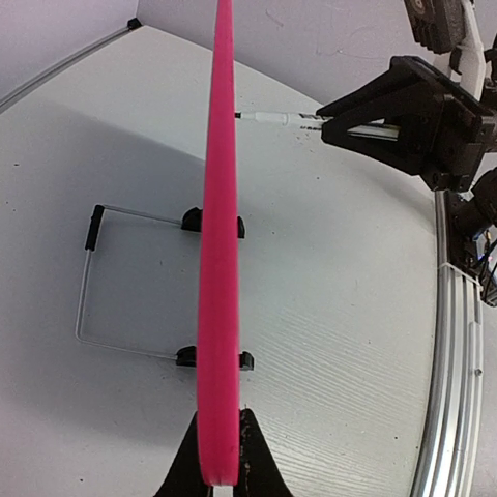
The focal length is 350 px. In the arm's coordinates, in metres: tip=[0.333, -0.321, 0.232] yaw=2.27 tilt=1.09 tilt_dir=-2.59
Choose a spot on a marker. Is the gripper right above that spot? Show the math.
Marker: pixel (290, 119)
Going straight down, the gripper lands at: (158, 445)
Error right in the picture ≈ 0.042 m
Error up in the picture ≈ 0.170 m
Picture right, in the arm's axes = (cos(yaw), sin(yaw)) = (cos(2.27), sin(2.27)) = (-0.644, 0.765)
Picture up, in the arm's axes = (-sin(yaw), cos(yaw)) = (-0.765, -0.644)
Move = error right * picture right + error up * picture up = 0.042 * (-0.644, 0.765) + 0.170 * (-0.765, -0.644) = (-0.157, -0.077) m
New position = tip + move = (0.333, -0.321) + (-0.157, -0.077) = (0.176, -0.398) m
Distance to move = sqrt((-0.157)^2 + (-0.077)^2) = 0.175 m
Lined up (within 0.02 m)? 0.175 >= 0.02, so no
